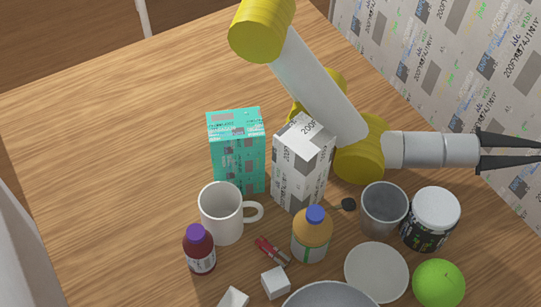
What is the depth value of the bowl near (377, 271), in cm? Digits only. Answer: 90.4
distance from camera to the cup near (383, 208), in cm? Digits only. Answer: 95.5
Work out how far the jar near (429, 219) is from the camera's viewpoint. I need it in cm. Digits only. Answer: 85.1
How far back from the lens is the block near (275, 283), in cm? Digits only. Answer: 85.4
